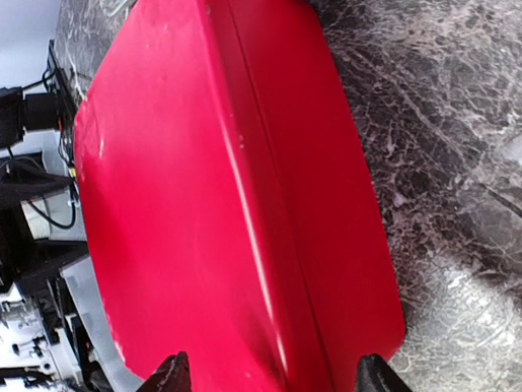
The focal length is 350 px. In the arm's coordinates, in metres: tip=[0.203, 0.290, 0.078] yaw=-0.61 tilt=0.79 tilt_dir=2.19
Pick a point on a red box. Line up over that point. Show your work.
Red box: pixel (239, 253)
Spot straight below the gripper: (275, 370)
Offset right in the image ≈ -0.015 m
Offset up in the image ≈ 0.034 m
Image right, in the arm's axes = (cos(yaw), sin(yaw)) = (cos(-0.61), sin(-0.61)) = (0.820, -0.573)
Image up, in the arm's axes = (-sin(yaw), cos(yaw)) = (0.573, 0.820)
Move = offset right × image right + offset up × image up = -0.015 × (0.820, -0.573) + 0.034 × (0.573, 0.820) = (0.007, 0.036) m
Target = tip + move = (0.203, 0.290) + (0.007, 0.036) = (0.210, 0.326) m
Distance to move = √(0.007² + 0.036²) = 0.037 m
Lined up already (within 0.02 m)? 0.037 ≥ 0.02, so no
